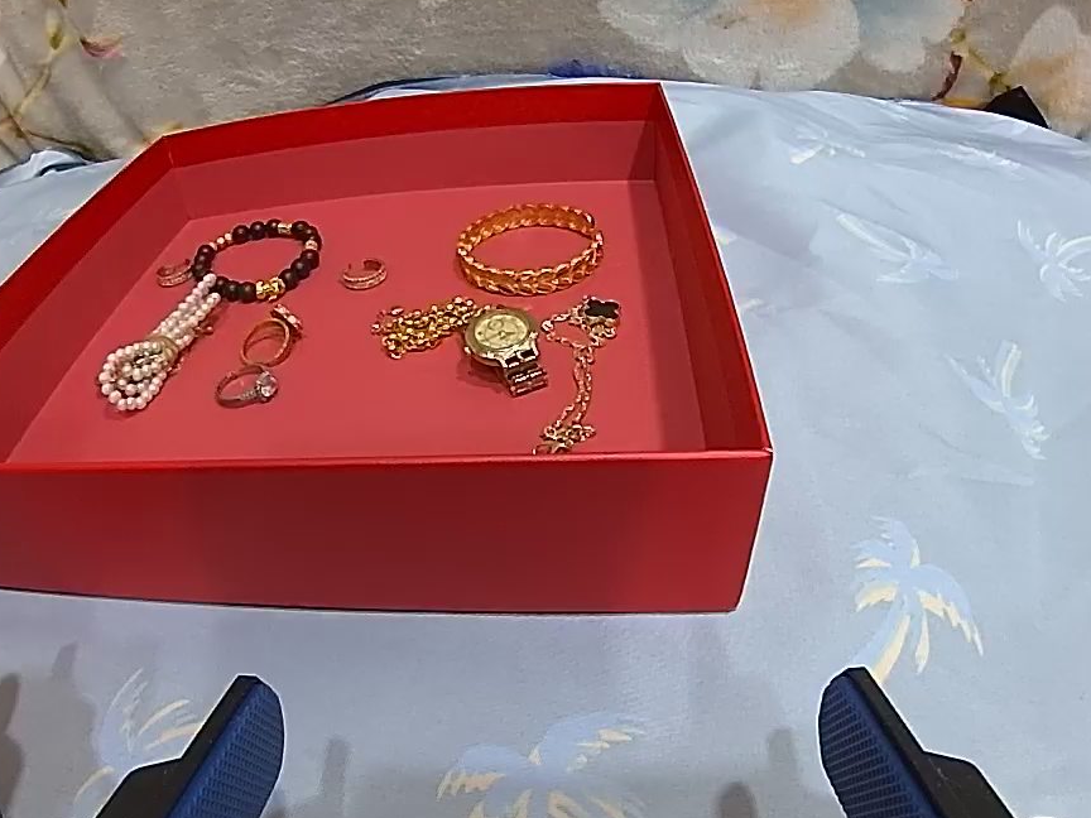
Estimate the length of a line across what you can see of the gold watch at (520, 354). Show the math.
Physical size ≈ 3.0 cm
Opposite edges: (474, 315), (546, 376)
Size in pixels = √((546 − 474)² + (376 − 315)²) = 94 px
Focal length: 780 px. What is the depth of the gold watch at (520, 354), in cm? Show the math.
Depth = focal length × physical size / size in pixels = 780 × 3.0 / 94 = 24.9 cm
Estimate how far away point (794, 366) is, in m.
0.24
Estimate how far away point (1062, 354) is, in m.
0.24
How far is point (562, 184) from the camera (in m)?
0.34
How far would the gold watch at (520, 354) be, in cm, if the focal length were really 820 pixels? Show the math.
Depth = focal length × physical size / size in pixels = 820 × 3.0 / 94 = 26.2 cm
